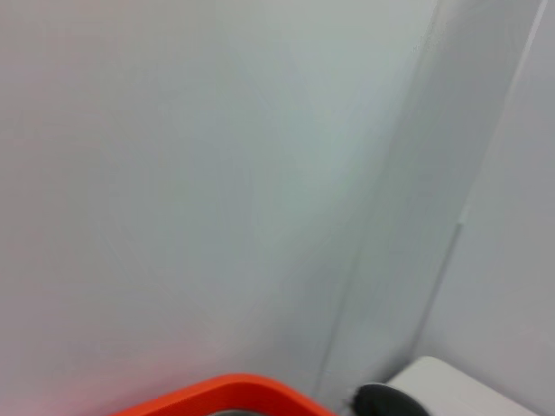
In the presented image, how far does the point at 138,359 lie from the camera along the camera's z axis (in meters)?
0.311

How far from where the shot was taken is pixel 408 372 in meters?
0.782

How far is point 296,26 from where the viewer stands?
0.306 metres

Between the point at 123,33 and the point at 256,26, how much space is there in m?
0.081

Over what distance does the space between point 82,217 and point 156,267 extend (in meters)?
0.060

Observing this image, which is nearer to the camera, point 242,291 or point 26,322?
point 26,322

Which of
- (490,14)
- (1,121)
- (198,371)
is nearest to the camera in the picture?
(1,121)

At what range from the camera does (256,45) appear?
0.287m

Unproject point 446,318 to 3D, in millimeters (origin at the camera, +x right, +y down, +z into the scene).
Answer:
(260, 171, 855)

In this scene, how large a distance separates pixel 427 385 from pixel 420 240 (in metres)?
0.230

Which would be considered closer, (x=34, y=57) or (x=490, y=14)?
(x=34, y=57)

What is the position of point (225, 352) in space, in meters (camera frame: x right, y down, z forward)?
(-0.036, 0.100, 0.380)

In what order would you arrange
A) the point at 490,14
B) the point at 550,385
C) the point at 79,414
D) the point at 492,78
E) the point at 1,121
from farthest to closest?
the point at 550,385 → the point at 492,78 → the point at 490,14 → the point at 79,414 → the point at 1,121

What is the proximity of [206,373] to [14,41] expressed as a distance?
0.820 ft

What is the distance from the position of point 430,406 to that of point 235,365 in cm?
42.1

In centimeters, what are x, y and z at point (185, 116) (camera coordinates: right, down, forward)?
(-4.5, -4.4, 26.6)

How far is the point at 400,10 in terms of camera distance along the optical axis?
0.393m

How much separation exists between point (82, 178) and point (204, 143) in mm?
70

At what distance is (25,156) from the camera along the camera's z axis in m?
0.209

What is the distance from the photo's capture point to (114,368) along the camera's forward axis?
298mm

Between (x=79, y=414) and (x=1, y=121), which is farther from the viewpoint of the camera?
(x=79, y=414)

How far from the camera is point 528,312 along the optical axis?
78.4 centimetres

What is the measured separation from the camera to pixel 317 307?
0.476 m
